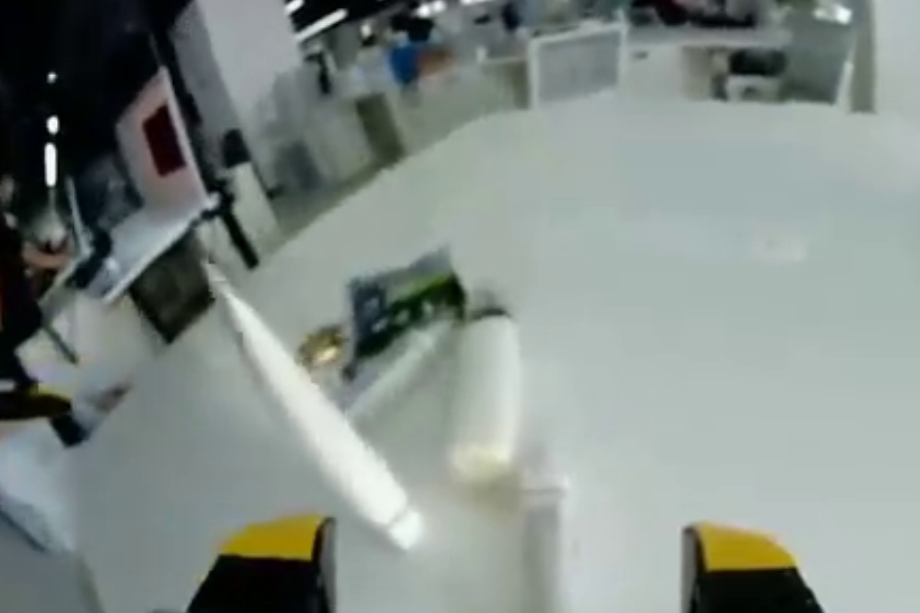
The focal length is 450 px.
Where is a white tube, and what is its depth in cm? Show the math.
Position in the image: (488, 399)
Edge pixels: (454, 396), (520, 401)
Size in the image = sqrt((520 - 454)^2 + (401 - 396)^2) = 66 px
Physical size ≈ 4.1 cm
Distance from the camera = focal length * physical size / size in the image = 450 * 4.1 / 66 = 28.0 cm
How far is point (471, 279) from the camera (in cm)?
45.0
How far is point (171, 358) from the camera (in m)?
0.510
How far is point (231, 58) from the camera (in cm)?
315.3
